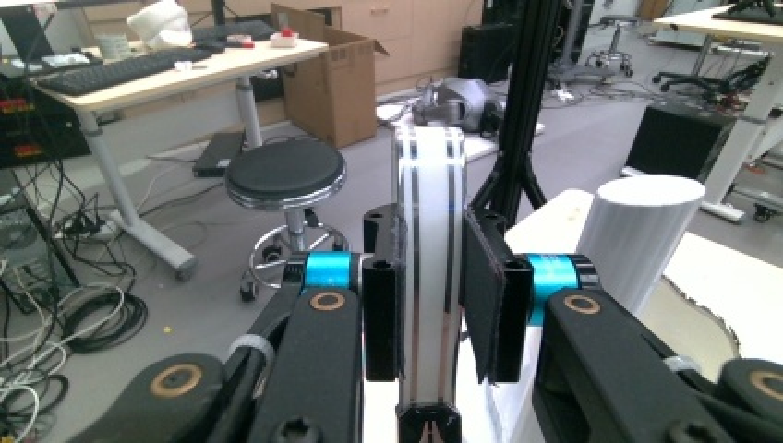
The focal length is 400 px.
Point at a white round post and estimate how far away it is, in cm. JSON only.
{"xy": [638, 240], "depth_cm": 8.9}
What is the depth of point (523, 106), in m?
1.211
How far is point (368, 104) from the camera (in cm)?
215.1
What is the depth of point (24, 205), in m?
1.109
